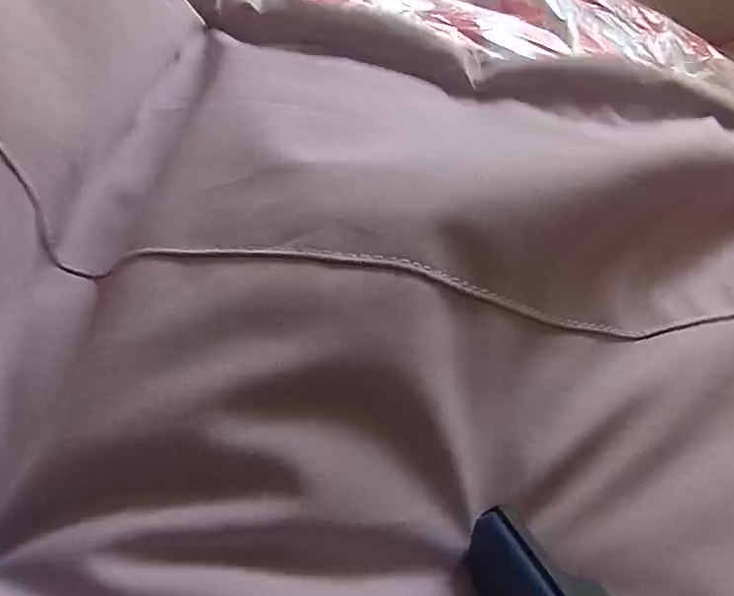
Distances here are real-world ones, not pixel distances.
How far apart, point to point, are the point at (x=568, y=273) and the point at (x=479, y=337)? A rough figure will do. 0.03 meters.
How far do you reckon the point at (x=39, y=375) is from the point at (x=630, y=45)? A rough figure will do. 0.79 meters.
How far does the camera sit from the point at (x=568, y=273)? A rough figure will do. 0.14 meters.
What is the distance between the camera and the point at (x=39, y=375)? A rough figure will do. 0.11 meters.
